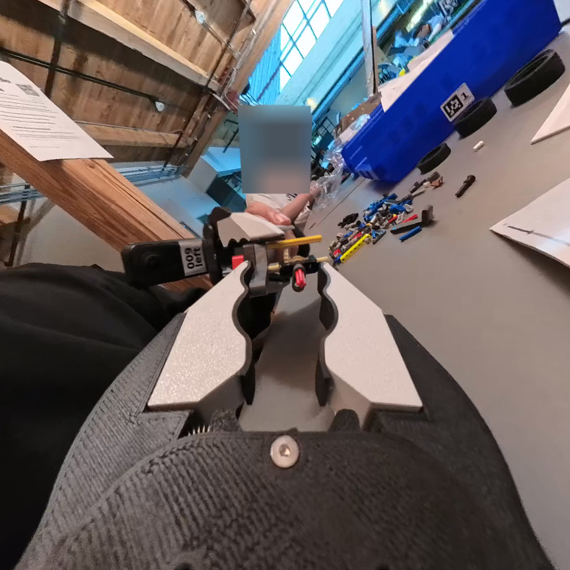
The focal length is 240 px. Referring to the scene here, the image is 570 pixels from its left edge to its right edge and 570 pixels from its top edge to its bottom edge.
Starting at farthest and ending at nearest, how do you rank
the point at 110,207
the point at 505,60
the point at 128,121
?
the point at 128,121
the point at 110,207
the point at 505,60

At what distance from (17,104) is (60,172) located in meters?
0.260

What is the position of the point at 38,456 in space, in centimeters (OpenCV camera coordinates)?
(-20.9, 14.6, 20.3)

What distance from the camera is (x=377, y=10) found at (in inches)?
185.42

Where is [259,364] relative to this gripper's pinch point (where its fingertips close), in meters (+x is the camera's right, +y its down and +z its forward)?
(-0.037, 0.130, 0.195)

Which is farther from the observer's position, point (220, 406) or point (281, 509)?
point (220, 406)

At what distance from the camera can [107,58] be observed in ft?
9.038

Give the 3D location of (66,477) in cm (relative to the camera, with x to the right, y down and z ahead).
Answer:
(-4.5, 3.9, 4.9)

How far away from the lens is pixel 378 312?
0.093 meters

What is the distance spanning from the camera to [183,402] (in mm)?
62

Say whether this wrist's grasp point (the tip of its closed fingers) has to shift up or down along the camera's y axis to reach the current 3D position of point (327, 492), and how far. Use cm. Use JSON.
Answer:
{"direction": "down", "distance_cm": 5.3}

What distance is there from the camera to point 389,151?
0.404m

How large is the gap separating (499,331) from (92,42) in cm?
411.2

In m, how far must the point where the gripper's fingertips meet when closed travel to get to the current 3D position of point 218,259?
0.118

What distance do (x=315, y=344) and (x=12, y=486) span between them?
272mm

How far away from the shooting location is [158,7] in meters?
2.836

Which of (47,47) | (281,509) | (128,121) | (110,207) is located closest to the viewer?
(281,509)

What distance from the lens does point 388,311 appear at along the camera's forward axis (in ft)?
0.679

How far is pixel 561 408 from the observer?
90 millimetres

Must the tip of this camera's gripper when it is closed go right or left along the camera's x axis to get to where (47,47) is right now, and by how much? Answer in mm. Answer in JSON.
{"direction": "left", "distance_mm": 2222}

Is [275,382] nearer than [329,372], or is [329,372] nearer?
[329,372]

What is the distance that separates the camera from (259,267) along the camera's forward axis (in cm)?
15.1

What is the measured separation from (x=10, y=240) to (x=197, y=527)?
448.4cm

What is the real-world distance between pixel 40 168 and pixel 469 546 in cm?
120.0

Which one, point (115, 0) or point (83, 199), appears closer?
point (83, 199)

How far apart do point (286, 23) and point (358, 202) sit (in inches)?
260.58

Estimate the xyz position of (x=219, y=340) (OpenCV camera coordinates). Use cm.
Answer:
(-2.2, 1.9, 8.0)
